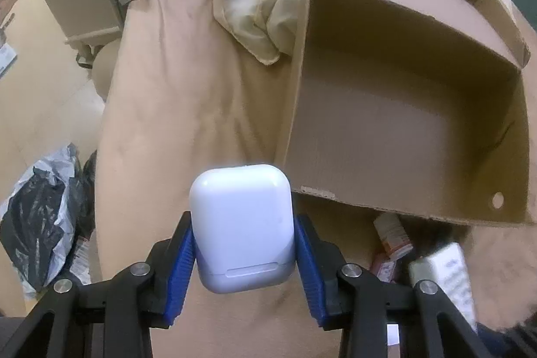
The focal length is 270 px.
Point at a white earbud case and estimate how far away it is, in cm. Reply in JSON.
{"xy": [242, 227], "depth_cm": 10.1}
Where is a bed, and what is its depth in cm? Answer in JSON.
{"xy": [197, 96], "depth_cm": 30.3}
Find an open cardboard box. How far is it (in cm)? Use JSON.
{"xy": [401, 131], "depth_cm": 27.9}
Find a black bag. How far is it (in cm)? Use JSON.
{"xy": [40, 227], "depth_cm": 51.1}
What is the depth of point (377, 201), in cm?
25.9
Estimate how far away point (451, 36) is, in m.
0.198
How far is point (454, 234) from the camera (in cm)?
24.1
